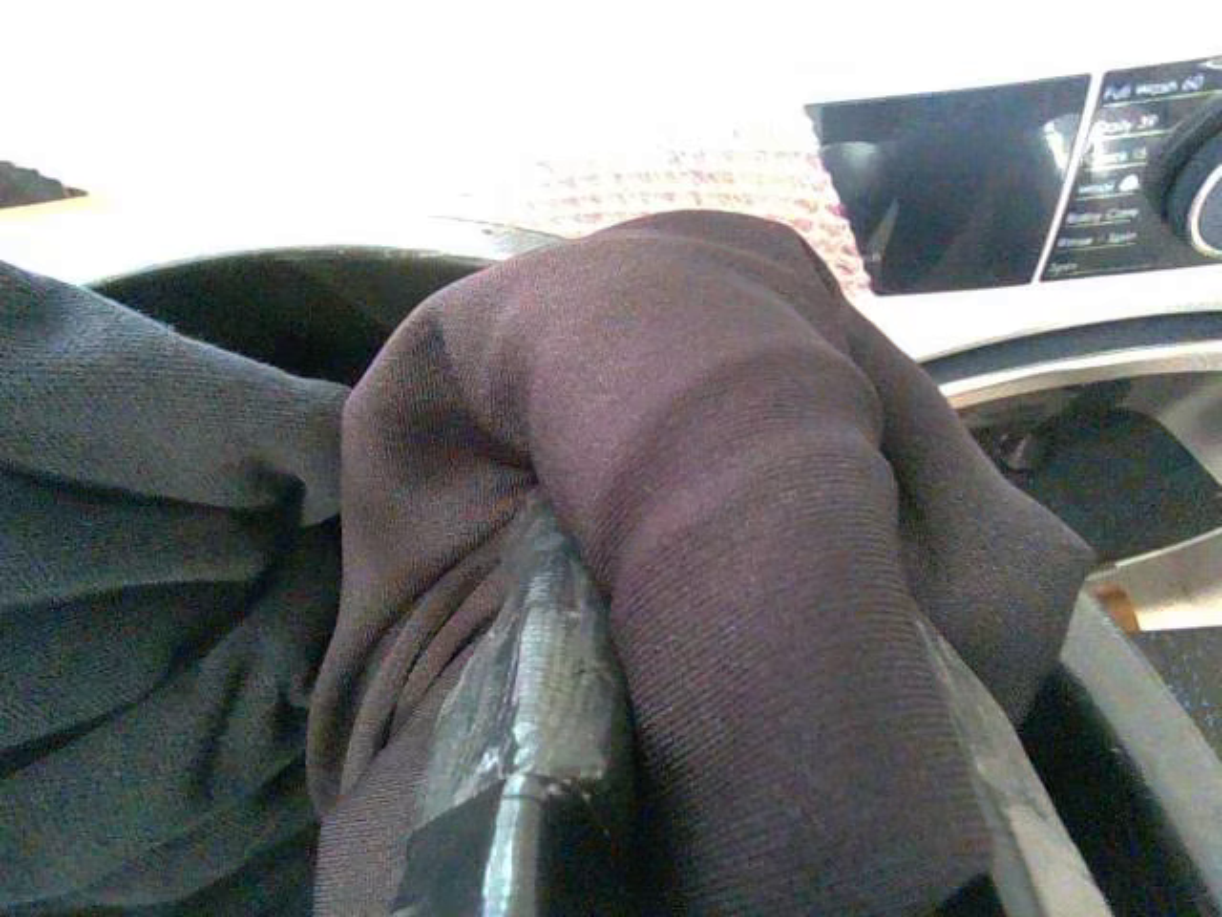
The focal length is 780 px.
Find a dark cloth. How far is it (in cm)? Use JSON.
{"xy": [774, 495], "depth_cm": 6.4}
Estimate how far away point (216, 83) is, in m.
0.180
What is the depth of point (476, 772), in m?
0.058
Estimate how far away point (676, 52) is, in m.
0.182
